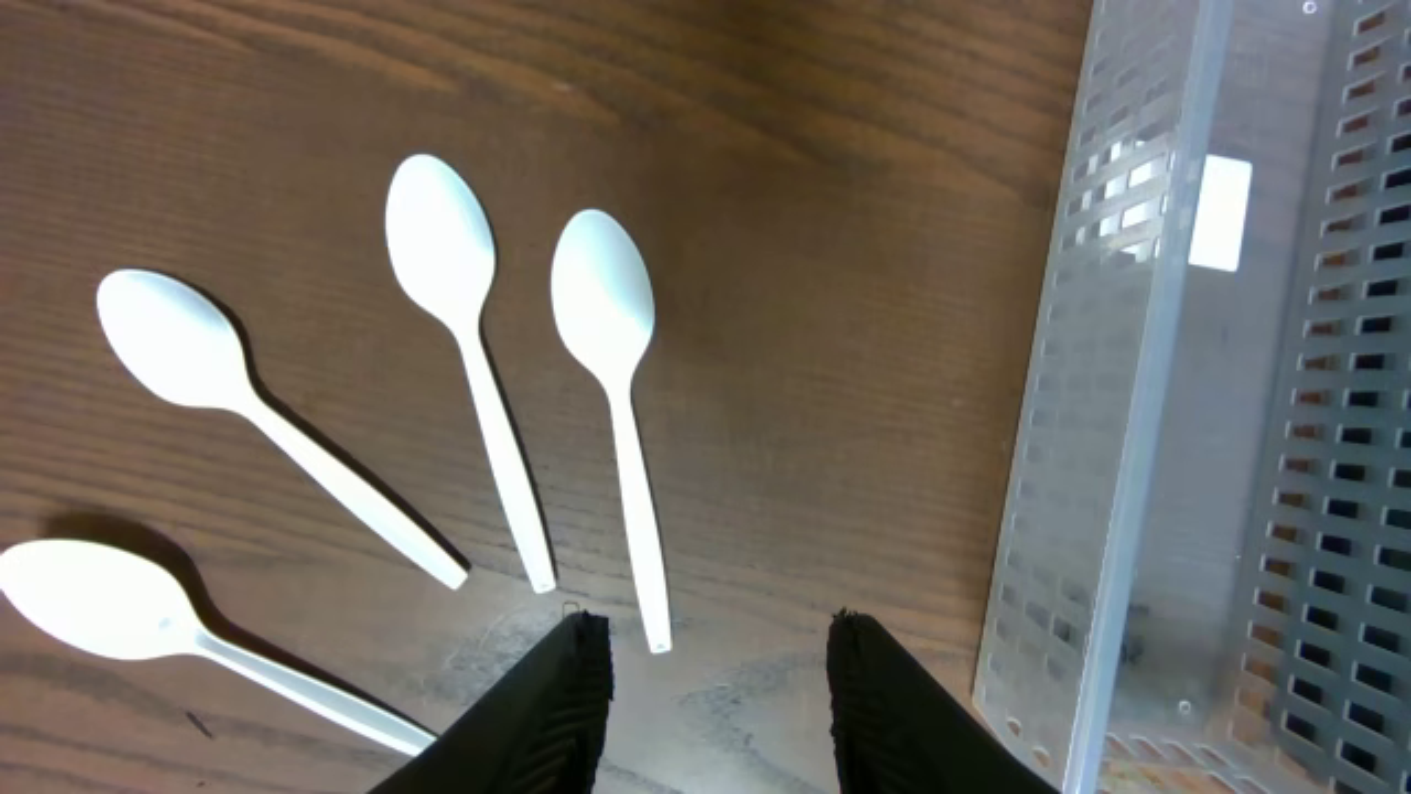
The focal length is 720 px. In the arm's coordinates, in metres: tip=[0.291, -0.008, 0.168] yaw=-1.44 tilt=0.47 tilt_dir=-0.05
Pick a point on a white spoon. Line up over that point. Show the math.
White spoon: pixel (437, 228)
Where the gripper would land: (662, 489)
Offset right in the image ≈ -0.086 m
Offset up in the image ≈ 0.097 m
Image right, in the arm's axes = (cos(yaw), sin(yaw)) = (cos(-1.44), sin(-1.44)) = (0.130, -0.991)
Image up, in the arm's axes = (-sin(yaw), cos(yaw)) = (0.991, 0.130)
Move = offset right * image right + offset up * image up = -0.086 * (0.130, -0.991) + 0.097 * (0.991, 0.130) = (0.085, 0.098) m
Goal = tip + move = (0.291, -0.008) + (0.085, 0.098) = (0.376, 0.090) m
Length of the move = sqrt(0.085^2 + 0.098^2) = 0.130 m
Lined up already (within 0.02 m)? 0.130 >= 0.02, so no
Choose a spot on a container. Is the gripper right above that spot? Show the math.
Container: pixel (1198, 640)
Where the gripper would land: (662, 489)
Offset right in the image ≈ 0.222 m
Offset up in the image ≈ -0.062 m
Image right, in the arm's axes = (cos(yaw), sin(yaw)) = (cos(-1.44), sin(-1.44)) = (0.130, -0.991)
Image up, in the arm's axes = (-sin(yaw), cos(yaw)) = (0.991, 0.130)
Move = offset right * image right + offset up * image up = 0.222 * (0.130, -0.991) + (-0.062) * (0.991, 0.130) = (-0.033, -0.228) m
Goal = tip + move = (0.291, -0.008) + (-0.033, -0.228) = (0.258, -0.236) m
Length of the move = sqrt((-0.033)^2 + (-0.228)^2) = 0.230 m
Lined up (within 0.02 m)? 0.230 >= 0.02, so no
